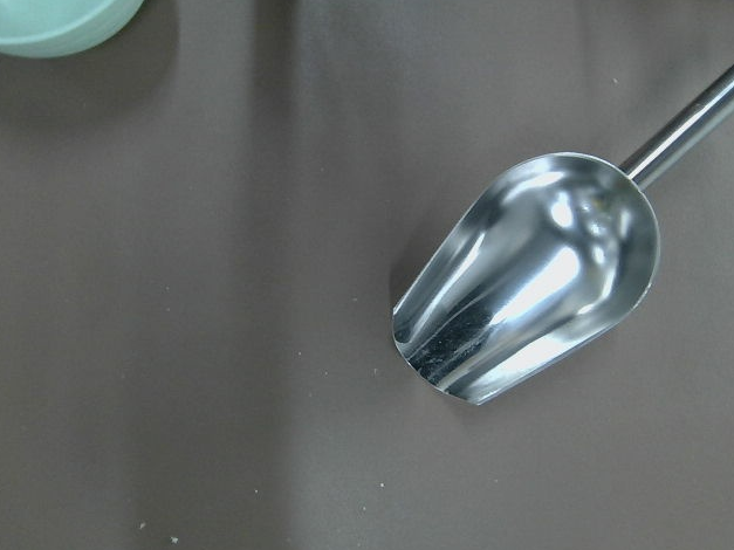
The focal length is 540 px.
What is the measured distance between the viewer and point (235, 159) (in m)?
0.312

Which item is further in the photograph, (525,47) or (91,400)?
(525,47)

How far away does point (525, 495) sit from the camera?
1.020 ft

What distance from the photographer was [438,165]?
318 mm

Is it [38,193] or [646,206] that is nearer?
[646,206]

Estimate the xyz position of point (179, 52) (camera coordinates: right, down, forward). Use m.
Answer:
(-0.109, -0.129, 0.314)

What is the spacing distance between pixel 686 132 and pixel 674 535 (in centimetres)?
22.9

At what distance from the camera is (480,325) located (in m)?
0.297

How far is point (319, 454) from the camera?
306 millimetres

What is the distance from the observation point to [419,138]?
0.318m

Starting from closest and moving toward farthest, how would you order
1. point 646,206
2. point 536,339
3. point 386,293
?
point 646,206 → point 536,339 → point 386,293

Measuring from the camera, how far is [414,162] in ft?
1.042

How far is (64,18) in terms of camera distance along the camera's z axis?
12.01 inches

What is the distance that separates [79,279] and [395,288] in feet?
0.585

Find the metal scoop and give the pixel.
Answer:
[525,281]

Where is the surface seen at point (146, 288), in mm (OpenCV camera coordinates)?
(-124, 8, 306)

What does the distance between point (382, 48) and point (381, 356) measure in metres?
0.181

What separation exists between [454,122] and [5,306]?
10.87 inches
